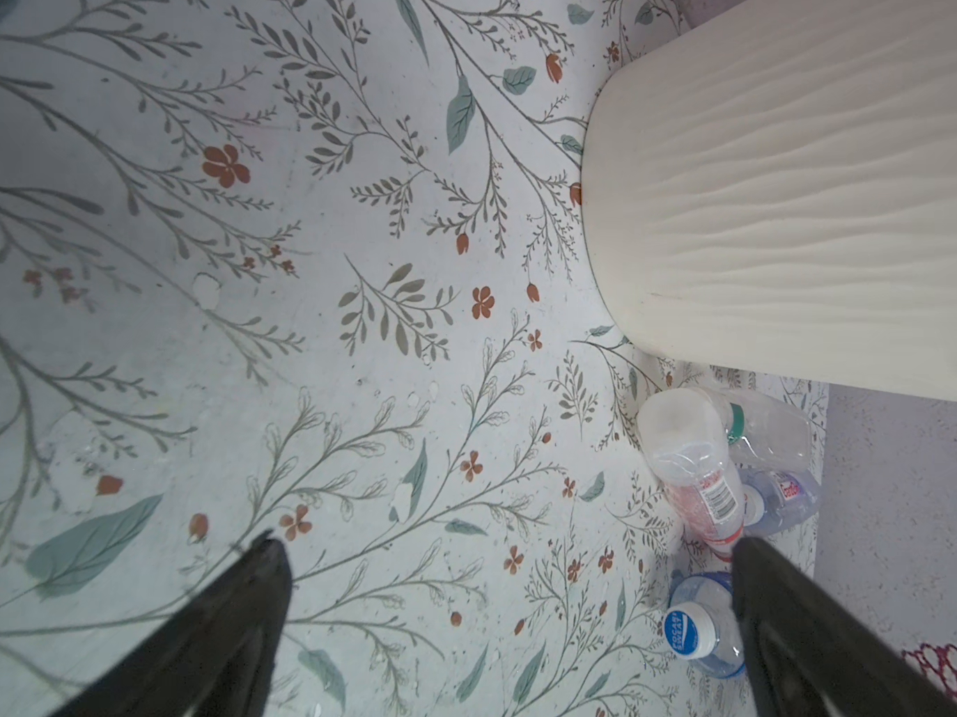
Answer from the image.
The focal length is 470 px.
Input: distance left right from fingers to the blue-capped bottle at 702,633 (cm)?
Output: right by 13.1 cm
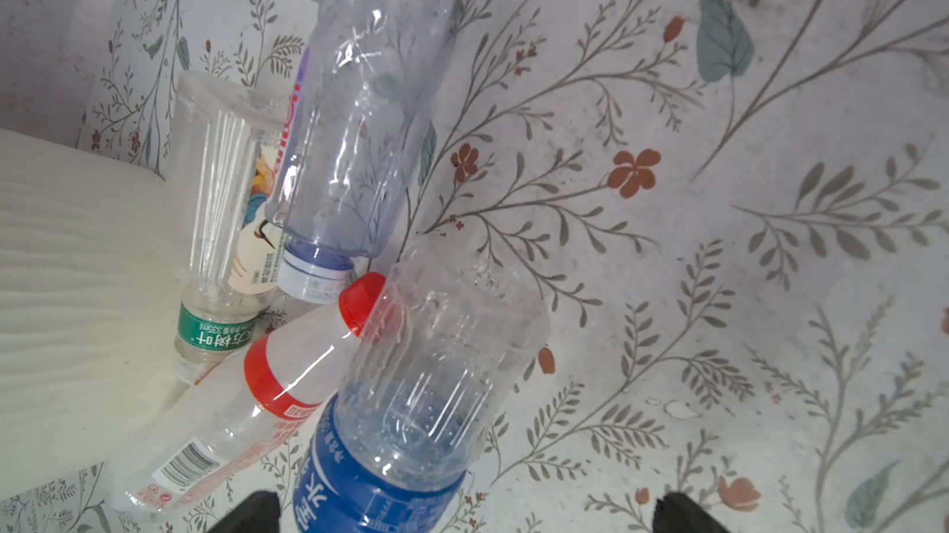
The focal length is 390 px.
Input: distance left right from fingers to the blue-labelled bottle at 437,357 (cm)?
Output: left by 1.0 cm
